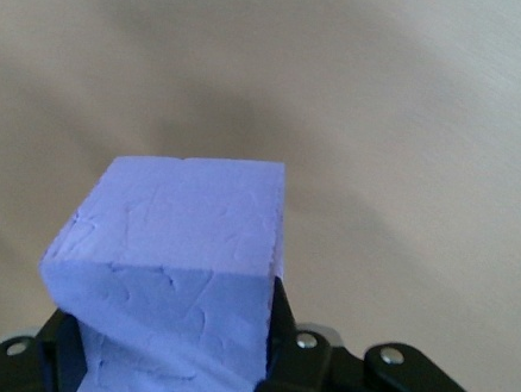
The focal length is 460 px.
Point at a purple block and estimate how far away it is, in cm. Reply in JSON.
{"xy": [163, 266], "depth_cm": 11.6}
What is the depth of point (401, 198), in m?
0.210
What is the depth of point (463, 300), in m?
0.212
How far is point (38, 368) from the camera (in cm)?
10.3
